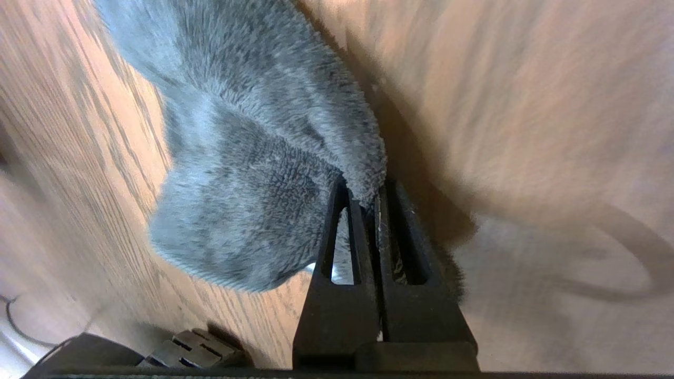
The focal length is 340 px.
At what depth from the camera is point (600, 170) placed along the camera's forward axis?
0.096 metres

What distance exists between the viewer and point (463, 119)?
10.5 centimetres

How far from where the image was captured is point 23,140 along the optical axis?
0.954 ft

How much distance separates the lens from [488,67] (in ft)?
0.306

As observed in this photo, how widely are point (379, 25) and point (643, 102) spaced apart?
71 mm

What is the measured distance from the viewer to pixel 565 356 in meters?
0.145

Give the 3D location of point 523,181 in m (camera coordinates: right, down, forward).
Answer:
(0.060, -0.004, 0.108)

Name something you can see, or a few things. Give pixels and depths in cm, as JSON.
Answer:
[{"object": "fluffy cloth", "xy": [253, 158], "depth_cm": 14.5}]

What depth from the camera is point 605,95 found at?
8.5 centimetres

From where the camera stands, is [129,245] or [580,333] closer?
[580,333]

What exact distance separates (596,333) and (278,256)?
0.132 metres

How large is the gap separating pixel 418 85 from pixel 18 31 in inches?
9.85

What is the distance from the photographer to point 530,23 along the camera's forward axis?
3.28 inches

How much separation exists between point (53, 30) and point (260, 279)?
0.185m

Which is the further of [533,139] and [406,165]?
[406,165]

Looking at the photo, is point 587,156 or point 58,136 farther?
point 58,136

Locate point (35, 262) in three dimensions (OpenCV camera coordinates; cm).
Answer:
(-47.5, 10.8, 52.7)

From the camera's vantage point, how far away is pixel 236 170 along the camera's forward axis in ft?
0.494
